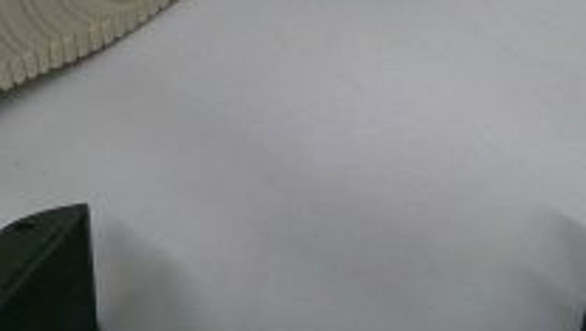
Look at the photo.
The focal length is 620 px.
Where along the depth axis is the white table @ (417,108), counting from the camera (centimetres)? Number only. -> 12.8
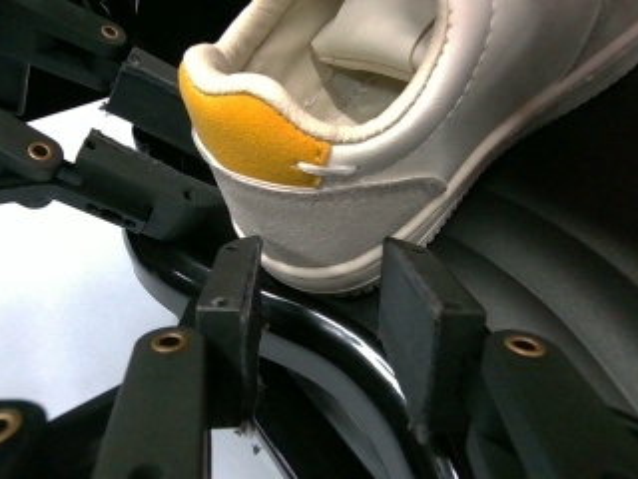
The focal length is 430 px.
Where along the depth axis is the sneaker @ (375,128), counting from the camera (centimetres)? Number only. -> 9.0
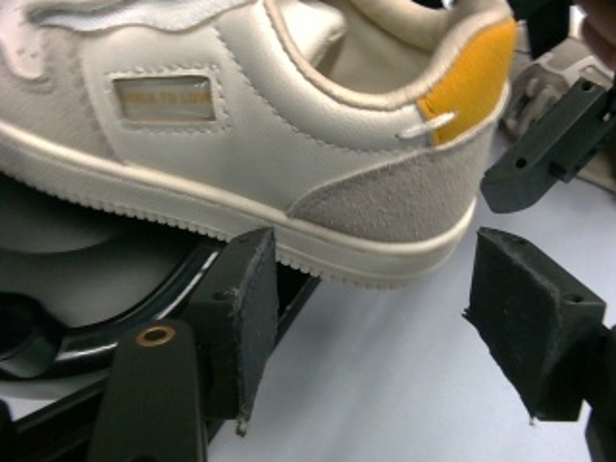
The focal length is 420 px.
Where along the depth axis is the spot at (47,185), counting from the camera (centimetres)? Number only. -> 11.8
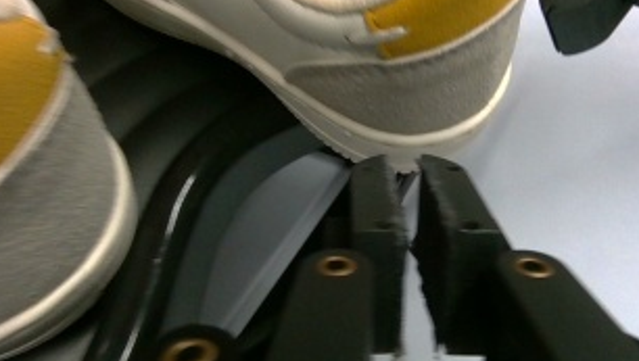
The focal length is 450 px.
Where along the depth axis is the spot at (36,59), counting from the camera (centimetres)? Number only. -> 7.7
